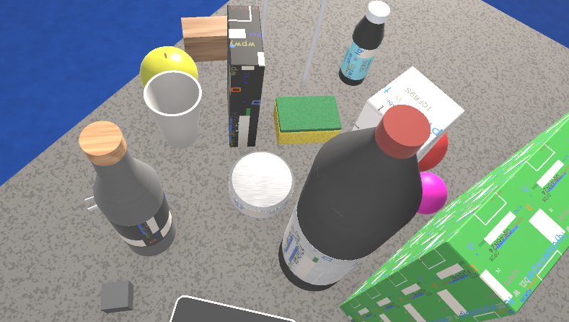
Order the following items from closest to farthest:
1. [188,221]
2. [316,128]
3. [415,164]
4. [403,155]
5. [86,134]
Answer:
[403,155], [415,164], [86,134], [188,221], [316,128]

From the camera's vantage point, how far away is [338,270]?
1.311 feet

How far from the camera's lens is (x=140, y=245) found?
1.483ft

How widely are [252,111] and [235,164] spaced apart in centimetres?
7.4

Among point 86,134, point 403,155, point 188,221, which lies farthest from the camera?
point 188,221

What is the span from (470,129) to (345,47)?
0.24 metres

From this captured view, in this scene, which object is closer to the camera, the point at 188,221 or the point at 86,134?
the point at 86,134

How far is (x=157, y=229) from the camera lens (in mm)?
433

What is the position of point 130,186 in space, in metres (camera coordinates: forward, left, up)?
(0.353, 0.133, -0.022)

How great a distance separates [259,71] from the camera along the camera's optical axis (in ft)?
1.43

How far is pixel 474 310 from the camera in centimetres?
26.9

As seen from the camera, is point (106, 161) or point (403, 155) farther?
point (106, 161)

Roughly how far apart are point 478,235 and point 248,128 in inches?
13.36

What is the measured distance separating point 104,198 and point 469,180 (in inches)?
19.50

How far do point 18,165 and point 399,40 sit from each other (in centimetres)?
139.7

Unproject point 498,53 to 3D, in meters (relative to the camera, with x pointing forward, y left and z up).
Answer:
(0.734, -0.387, 0.194)

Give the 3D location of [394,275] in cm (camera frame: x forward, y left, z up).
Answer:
(33.3, -9.0, -9.3)

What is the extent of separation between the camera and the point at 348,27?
71.7cm

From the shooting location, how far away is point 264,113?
611 millimetres

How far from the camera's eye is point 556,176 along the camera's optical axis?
28.5 cm

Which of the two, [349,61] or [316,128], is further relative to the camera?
[349,61]

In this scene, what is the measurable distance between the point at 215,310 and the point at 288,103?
0.937 feet

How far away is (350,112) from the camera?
2.074 feet
